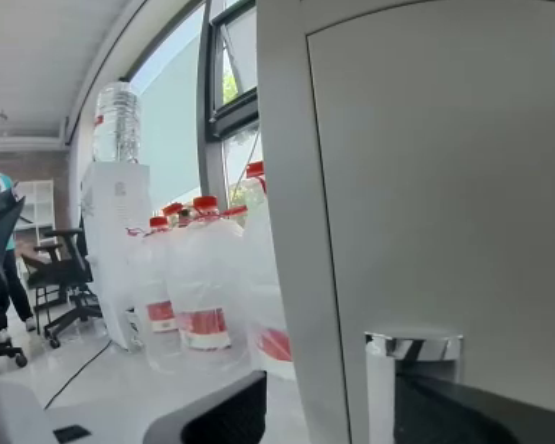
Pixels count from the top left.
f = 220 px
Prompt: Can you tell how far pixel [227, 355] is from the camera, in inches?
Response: Around 17.4 in.

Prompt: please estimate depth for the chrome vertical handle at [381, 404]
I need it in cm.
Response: Estimated at 6.8 cm.

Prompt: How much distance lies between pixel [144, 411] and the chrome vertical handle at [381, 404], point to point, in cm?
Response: Roughly 69.1 cm in a straight line.

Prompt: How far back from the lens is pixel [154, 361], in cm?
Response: I'd say 64.6 cm.

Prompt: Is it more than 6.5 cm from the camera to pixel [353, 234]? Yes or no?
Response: yes

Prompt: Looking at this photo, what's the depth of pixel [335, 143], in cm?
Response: I'd estimate 8.9 cm.

